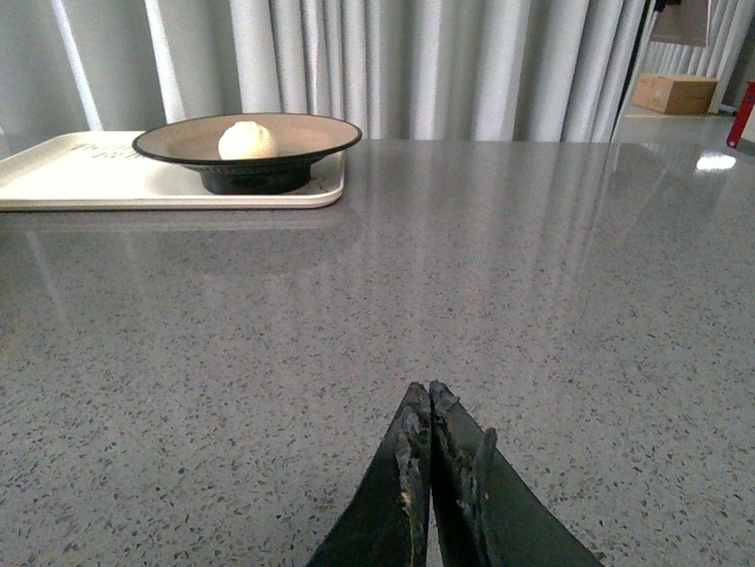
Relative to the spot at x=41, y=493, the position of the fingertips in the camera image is higher.
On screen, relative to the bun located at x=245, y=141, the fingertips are lower.
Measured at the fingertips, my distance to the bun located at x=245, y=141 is 0.408 meters.
